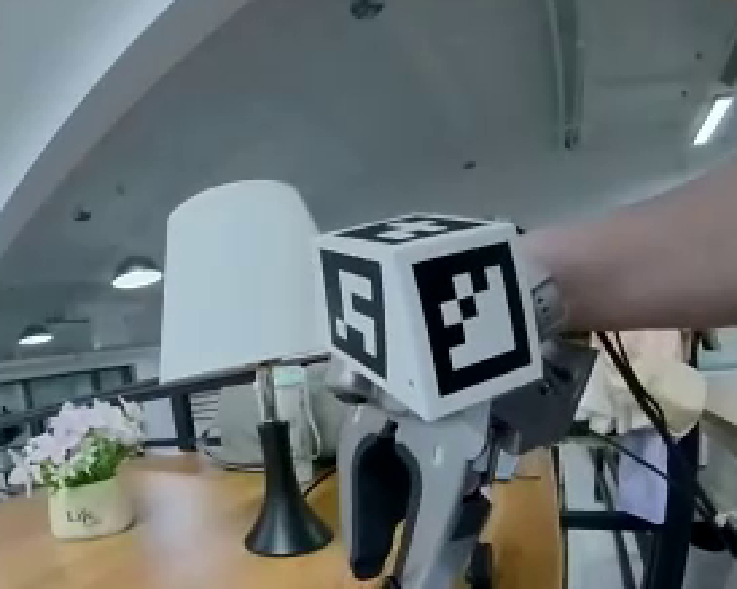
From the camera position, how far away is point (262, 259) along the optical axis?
13.96 inches

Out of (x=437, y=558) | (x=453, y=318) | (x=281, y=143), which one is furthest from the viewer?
(x=281, y=143)

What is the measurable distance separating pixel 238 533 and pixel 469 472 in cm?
35.0

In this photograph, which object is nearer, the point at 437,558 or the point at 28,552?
the point at 437,558

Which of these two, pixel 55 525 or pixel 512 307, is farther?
pixel 55 525

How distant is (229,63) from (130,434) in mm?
3140

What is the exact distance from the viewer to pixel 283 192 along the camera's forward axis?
1.314 ft

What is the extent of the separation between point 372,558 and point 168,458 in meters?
0.903

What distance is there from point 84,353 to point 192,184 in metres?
2.762

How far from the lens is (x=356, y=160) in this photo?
15.024 feet

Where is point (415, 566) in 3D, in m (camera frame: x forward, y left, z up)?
(0.186, -0.034, -0.130)

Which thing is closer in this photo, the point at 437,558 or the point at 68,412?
the point at 437,558

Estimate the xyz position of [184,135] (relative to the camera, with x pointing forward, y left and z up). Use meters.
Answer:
(3.435, 1.449, 1.472)

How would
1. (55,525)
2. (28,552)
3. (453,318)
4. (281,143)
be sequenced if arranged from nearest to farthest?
(453,318) → (28,552) → (55,525) → (281,143)

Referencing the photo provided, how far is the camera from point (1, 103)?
72.23 inches

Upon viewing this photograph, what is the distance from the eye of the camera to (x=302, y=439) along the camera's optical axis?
0.622m

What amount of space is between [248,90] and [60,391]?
430.3 cm

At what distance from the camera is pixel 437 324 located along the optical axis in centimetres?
15.4

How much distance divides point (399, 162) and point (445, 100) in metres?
0.922

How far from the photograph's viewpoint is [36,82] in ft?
5.391

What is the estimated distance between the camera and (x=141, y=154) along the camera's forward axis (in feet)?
11.202

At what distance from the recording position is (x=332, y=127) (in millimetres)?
4005

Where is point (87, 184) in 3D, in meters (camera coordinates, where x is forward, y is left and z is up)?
(3.414, 2.498, 1.257)
